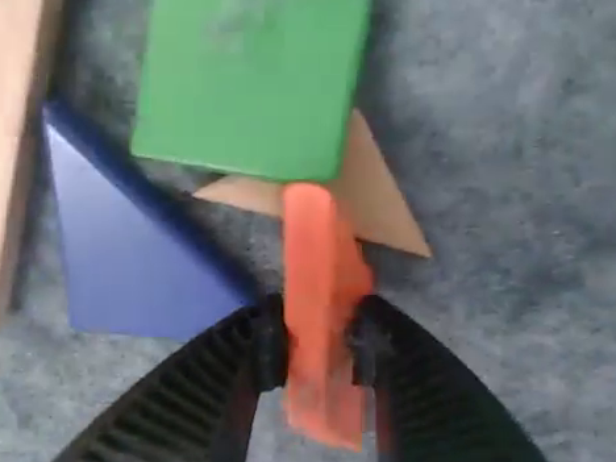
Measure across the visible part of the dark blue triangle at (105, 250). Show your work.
True size ≈ 2.8 cm
Endpoints: (66, 291), (164, 190)
Apparent size = √((164 - 66)² + (291 - 190)²) = 141 px
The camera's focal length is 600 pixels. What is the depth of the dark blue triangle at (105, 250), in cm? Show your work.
Depth = focal length · true size / apparent size = 600 · 2.8 / 141 = 11.9 cm
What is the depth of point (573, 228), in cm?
12.0
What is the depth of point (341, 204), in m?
0.11
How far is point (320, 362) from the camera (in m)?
0.11
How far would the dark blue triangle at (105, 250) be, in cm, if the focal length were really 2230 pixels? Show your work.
Depth = focal length · true size / apparent size = 2230 · 2.8 / 141 = 44.3 cm
